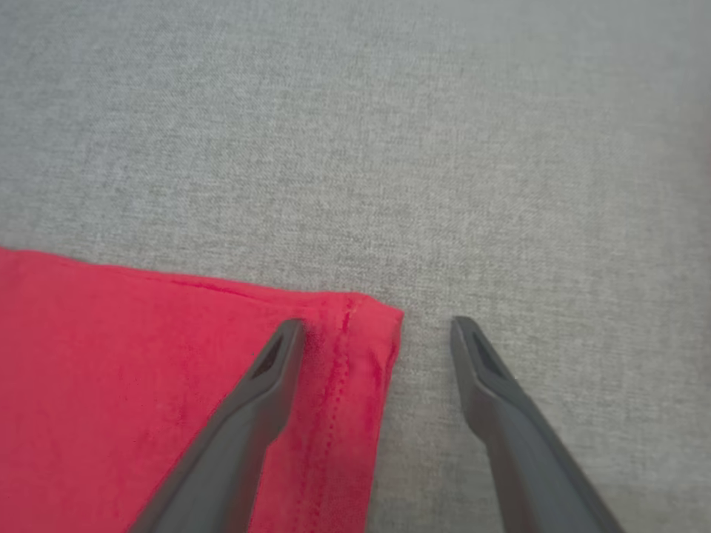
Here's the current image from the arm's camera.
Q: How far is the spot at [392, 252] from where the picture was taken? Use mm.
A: 109 millimetres
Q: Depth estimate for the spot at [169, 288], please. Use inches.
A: 4.3 inches
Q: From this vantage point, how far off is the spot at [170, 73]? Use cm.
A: 14.0 centimetres
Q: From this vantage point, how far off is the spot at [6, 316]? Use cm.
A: 10.9 centimetres
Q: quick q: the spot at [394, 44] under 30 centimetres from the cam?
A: yes
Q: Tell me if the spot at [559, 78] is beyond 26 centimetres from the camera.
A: no
